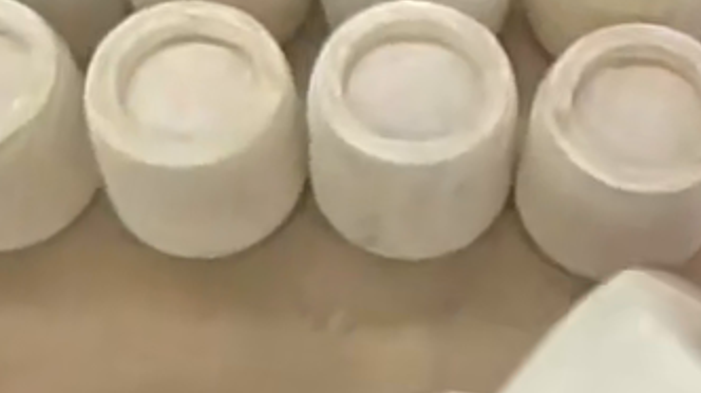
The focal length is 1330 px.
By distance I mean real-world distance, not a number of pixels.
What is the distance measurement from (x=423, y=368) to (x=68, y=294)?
0.236 metres

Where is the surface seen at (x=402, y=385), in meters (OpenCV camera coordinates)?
(0.033, 0.120, 0.847)

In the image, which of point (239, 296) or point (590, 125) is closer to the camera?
point (590, 125)

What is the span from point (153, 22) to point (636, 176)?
310 millimetres

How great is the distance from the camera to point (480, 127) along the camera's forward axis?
80.1 cm

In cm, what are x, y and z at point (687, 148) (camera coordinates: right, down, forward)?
(20.0, -2.8, 78.7)

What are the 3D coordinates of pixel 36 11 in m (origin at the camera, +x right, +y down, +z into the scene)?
(-0.198, -0.117, 0.851)

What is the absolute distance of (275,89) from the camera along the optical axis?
2.718 ft

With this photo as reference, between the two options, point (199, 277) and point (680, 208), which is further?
point (199, 277)

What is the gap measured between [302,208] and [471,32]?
16.9 centimetres

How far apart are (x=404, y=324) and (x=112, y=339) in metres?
0.188

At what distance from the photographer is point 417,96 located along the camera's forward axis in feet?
2.685

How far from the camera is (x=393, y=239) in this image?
33.49 inches

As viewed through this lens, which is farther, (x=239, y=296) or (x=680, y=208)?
(x=239, y=296)

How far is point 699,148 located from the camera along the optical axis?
78.6 cm

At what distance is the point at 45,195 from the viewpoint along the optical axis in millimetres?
845

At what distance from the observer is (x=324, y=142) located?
82.4 centimetres

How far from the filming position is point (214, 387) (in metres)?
0.852

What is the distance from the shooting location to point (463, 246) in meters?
0.860

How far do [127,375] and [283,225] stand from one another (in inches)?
5.59

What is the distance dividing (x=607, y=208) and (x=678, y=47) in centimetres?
11.1
